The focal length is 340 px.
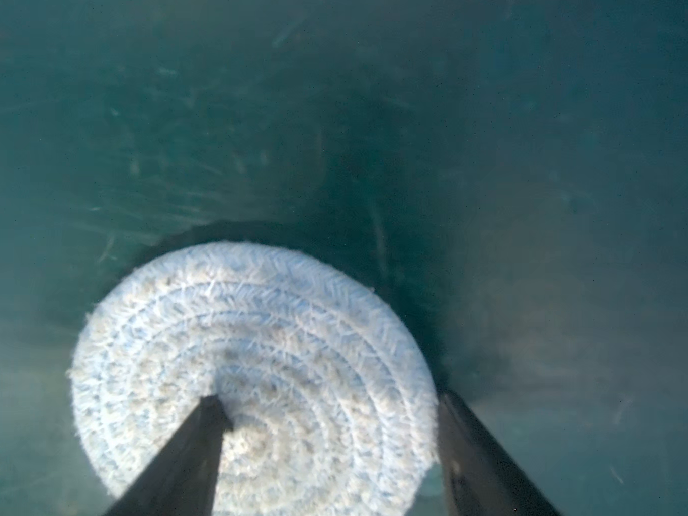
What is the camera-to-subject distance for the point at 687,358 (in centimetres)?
9.3

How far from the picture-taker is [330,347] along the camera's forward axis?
3.48 inches

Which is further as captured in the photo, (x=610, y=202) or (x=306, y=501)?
(x=306, y=501)

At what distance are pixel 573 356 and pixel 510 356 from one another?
1.5 centimetres

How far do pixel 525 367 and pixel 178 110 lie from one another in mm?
108

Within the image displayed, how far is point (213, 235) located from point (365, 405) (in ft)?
0.189

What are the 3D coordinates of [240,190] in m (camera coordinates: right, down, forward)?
(-0.026, -0.016, 0.083)

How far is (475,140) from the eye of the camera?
3.01 inches

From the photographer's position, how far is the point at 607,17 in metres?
0.067

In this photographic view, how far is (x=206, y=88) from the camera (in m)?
0.075

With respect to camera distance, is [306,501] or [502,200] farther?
[306,501]

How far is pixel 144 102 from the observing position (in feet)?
0.251

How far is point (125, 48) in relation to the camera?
0.072 m

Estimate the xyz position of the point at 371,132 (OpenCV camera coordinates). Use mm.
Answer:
(6, -28, 77)

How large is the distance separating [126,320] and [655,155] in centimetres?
13.2

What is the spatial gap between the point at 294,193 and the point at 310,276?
2.0 cm

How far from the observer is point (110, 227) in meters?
0.088

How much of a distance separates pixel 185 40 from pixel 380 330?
80mm

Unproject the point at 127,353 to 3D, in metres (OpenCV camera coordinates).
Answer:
(-0.060, 0.024, 0.093)

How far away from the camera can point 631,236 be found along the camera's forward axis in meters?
0.083
